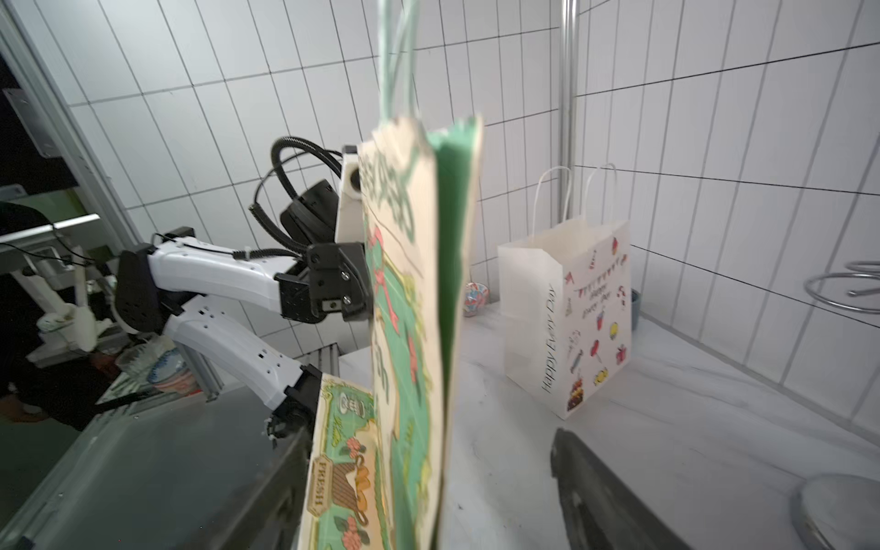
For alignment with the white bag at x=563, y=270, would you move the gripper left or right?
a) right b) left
a) right
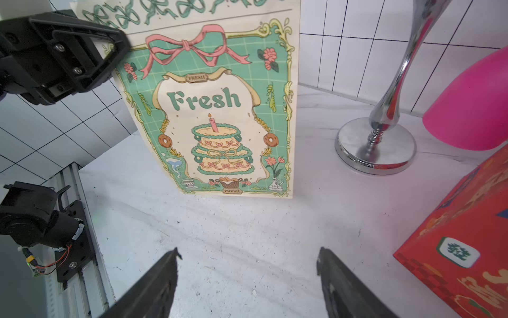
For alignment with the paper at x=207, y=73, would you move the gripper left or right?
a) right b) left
b) left
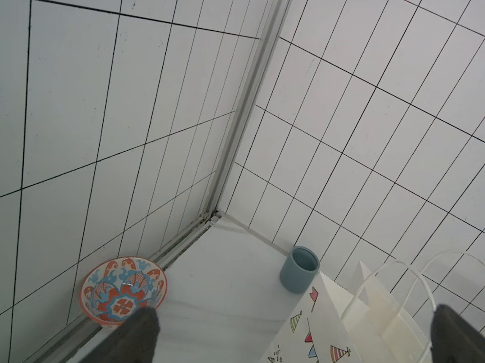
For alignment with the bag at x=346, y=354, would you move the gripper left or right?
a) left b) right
b) right
